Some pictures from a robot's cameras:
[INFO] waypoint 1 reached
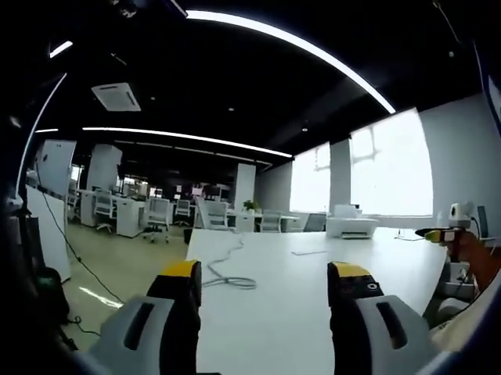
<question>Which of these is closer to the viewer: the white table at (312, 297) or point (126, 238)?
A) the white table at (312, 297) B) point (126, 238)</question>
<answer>A</answer>
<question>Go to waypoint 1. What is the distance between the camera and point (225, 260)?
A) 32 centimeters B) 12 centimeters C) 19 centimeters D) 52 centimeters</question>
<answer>D</answer>
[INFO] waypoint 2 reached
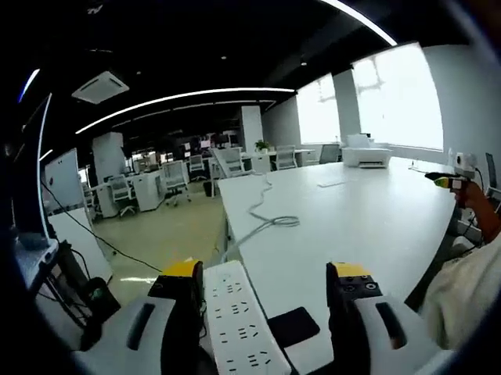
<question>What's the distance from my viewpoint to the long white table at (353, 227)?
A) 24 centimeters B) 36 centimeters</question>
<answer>B</answer>
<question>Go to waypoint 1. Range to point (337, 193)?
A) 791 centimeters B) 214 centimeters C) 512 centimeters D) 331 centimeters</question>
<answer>D</answer>
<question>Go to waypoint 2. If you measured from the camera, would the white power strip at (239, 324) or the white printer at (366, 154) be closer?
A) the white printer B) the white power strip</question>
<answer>B</answer>
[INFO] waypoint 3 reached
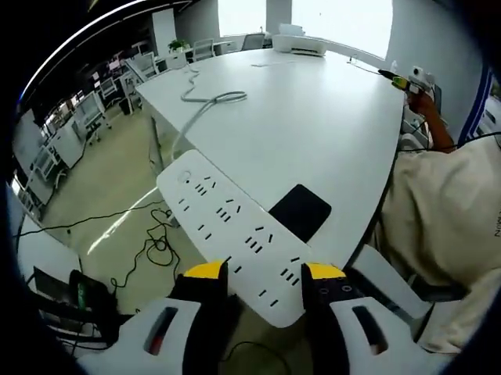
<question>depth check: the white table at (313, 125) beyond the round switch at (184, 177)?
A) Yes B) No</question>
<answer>A</answer>
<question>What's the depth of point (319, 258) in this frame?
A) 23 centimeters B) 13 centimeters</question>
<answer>B</answer>
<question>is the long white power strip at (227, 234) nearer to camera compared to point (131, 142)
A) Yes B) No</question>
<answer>A</answer>
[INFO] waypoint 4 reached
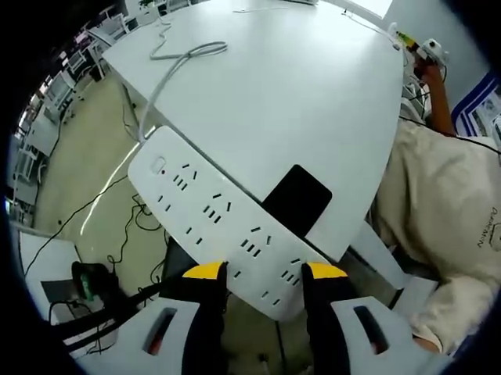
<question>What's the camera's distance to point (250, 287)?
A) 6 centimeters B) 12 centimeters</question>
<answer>B</answer>
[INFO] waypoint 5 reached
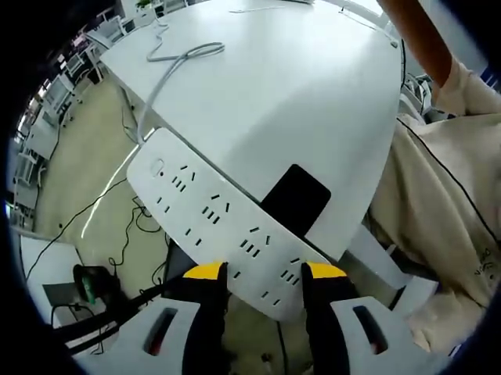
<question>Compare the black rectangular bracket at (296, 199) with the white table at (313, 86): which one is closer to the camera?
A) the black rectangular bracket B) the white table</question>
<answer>A</answer>
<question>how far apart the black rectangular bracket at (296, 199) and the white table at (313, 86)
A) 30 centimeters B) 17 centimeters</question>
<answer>B</answer>
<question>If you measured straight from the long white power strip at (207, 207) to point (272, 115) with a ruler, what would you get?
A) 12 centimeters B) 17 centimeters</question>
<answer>A</answer>
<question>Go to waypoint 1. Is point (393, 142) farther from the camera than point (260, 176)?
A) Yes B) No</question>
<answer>B</answer>
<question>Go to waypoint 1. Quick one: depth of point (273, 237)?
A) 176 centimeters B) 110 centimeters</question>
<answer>B</answer>
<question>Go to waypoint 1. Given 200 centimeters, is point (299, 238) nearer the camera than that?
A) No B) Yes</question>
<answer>B</answer>
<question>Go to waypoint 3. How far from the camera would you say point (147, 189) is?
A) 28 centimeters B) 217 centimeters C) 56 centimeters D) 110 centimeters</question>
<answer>D</answer>
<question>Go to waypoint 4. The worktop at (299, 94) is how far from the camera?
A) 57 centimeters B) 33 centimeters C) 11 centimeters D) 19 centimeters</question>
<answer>D</answer>
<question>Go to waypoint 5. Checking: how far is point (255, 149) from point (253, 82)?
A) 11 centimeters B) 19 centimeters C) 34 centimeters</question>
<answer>A</answer>
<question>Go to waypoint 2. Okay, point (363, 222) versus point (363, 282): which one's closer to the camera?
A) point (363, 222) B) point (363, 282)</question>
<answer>B</answer>
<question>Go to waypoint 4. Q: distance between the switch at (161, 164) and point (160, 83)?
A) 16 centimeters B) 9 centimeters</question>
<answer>A</answer>
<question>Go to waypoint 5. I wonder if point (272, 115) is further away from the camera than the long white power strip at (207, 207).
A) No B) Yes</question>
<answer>B</answer>
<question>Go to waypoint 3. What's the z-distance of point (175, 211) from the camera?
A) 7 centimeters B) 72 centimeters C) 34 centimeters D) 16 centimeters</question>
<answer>D</answer>
